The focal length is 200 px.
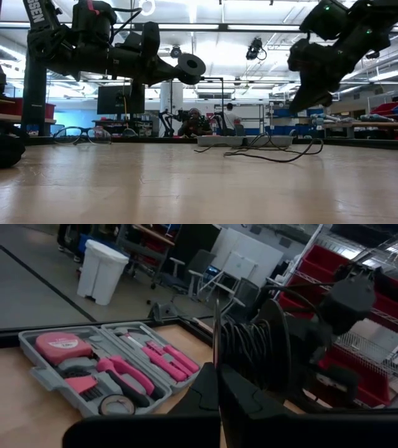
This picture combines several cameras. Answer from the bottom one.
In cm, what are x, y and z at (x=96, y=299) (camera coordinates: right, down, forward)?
(-125.6, -46.2, 242.7)

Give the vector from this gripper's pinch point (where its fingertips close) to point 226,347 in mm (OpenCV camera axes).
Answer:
(7, -12, 28)

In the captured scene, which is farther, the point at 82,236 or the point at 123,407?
the point at 82,236

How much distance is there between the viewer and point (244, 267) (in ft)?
14.997

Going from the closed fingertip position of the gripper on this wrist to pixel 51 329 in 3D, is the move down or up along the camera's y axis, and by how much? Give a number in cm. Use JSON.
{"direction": "up", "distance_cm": 3.2}

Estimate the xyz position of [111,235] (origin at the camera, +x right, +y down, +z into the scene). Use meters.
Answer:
(-1.495, -1.734, 3.365)

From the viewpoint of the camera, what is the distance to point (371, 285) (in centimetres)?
31.2

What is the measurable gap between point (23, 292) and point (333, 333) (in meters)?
2.499

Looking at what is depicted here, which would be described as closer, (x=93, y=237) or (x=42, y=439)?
(x=42, y=439)

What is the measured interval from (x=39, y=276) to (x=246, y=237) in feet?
12.959

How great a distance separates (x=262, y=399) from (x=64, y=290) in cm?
281.7

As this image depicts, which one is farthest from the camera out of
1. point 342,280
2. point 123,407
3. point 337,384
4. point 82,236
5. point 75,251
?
point 75,251

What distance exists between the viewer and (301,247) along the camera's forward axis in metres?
4.196

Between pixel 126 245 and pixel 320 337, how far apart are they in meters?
3.600

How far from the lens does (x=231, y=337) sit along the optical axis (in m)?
0.139

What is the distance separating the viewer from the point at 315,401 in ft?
1.912

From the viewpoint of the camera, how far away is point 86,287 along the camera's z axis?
93.12 inches

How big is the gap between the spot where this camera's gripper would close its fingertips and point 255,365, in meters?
0.041

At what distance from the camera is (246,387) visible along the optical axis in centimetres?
7.6

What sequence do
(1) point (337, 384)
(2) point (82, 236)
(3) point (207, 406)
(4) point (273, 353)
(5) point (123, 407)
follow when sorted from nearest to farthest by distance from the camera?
(3) point (207, 406) < (4) point (273, 353) < (5) point (123, 407) < (1) point (337, 384) < (2) point (82, 236)

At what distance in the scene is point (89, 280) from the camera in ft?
7.631

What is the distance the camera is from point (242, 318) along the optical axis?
3258mm

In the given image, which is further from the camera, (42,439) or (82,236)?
(82,236)

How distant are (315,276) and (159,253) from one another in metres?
2.591

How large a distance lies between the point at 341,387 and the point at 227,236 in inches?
195.75

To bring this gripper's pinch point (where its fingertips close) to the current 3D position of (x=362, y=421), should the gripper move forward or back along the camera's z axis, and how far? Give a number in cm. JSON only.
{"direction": "back", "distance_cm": 7.4}

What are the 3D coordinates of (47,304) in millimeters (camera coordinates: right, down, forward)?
(-1468, -325, 1914)
